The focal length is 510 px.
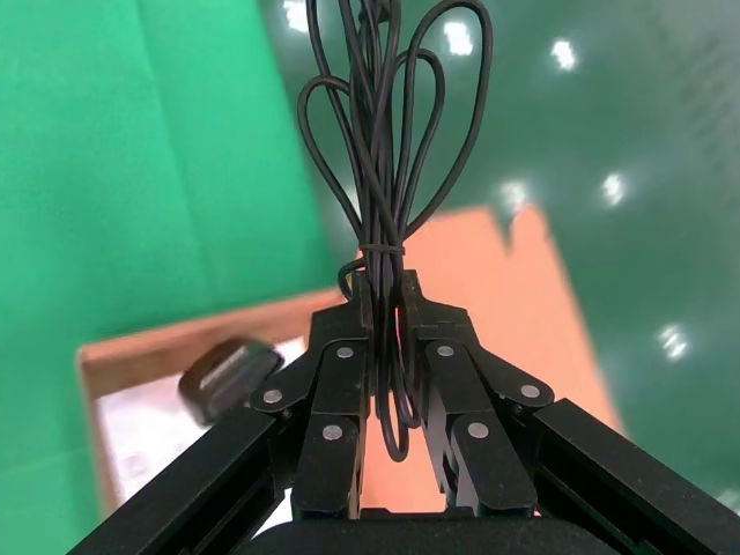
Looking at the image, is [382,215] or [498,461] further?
[382,215]

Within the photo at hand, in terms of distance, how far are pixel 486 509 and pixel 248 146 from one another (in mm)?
395

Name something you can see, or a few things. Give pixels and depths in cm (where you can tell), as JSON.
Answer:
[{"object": "mouse", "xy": [228, 376], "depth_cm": 30.9}, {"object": "cord", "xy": [392, 127]}]

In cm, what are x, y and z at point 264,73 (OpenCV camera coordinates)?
(-9.6, -18.4, 45.3)

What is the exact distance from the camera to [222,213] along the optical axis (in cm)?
39.3

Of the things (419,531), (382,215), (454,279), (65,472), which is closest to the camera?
(419,531)

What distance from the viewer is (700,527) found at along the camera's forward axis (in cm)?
7.2

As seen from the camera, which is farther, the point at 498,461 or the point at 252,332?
the point at 252,332

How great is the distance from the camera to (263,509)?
0.305 ft

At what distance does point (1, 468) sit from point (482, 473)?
12.15 inches

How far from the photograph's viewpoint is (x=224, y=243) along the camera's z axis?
385 mm

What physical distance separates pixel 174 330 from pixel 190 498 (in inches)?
9.45

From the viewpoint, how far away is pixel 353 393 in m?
0.099

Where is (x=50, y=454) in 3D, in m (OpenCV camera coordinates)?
(-0.189, 0.105, 0.289)

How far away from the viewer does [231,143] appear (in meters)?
0.416

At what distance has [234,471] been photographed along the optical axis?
0.274 feet

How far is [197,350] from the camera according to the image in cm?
32.4

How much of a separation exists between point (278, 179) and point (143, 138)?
0.108 meters
